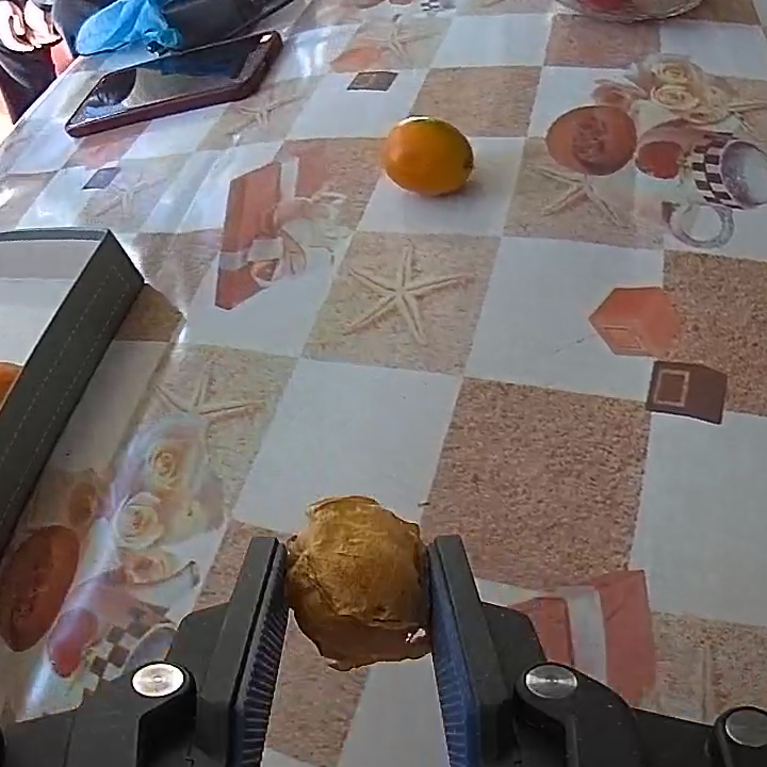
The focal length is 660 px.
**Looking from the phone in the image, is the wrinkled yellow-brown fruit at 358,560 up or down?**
down

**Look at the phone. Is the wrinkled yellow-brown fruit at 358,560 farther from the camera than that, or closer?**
closer

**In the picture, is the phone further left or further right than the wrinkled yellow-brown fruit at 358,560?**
left

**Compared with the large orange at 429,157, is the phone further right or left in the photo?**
left

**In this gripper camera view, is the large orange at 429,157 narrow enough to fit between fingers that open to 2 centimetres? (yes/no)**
no

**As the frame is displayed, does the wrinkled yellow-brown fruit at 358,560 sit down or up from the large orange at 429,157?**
down

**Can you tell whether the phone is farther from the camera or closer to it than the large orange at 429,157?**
farther

